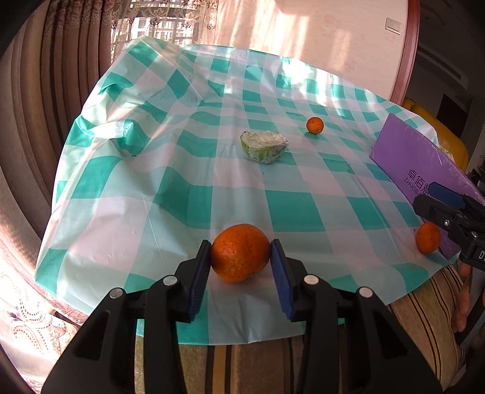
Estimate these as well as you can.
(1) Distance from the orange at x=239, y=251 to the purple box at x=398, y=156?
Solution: about 363 millimetres
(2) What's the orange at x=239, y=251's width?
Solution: about 38 millimetres
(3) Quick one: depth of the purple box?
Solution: about 262 millimetres
